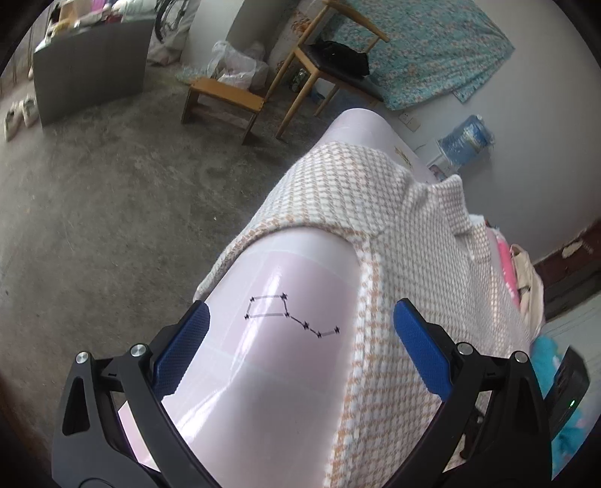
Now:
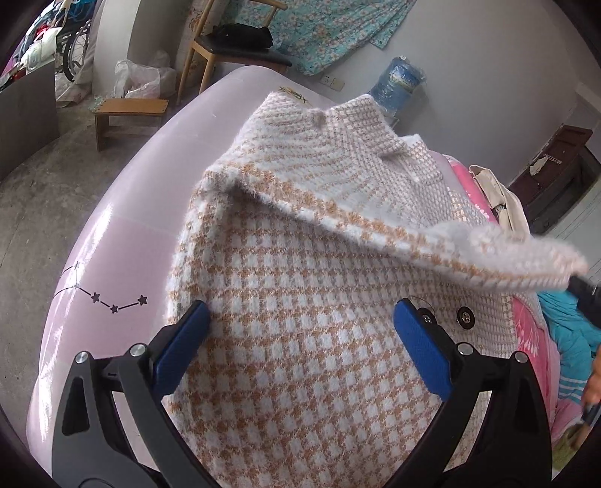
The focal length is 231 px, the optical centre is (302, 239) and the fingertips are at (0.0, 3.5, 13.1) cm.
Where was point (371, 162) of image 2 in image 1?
[449, 241]
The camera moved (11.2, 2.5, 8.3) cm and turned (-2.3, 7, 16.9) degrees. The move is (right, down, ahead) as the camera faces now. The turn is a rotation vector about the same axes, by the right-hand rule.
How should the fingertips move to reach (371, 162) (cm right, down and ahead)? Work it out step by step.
Same point in image 1: (449, 241)
Lens distortion: too large to triangulate
Depth by eye ≈ 29.4 cm
Right of the camera ≈ 9.4 cm
Down from the camera ≈ -10.5 cm
Offset = (right, down, depth) - fingertips = (9.4, -10.5, 29.4) - (0.0, 3.5, 13.1) = (9.4, -14.0, 16.3) cm
Would closing now pinch that exact spot? no
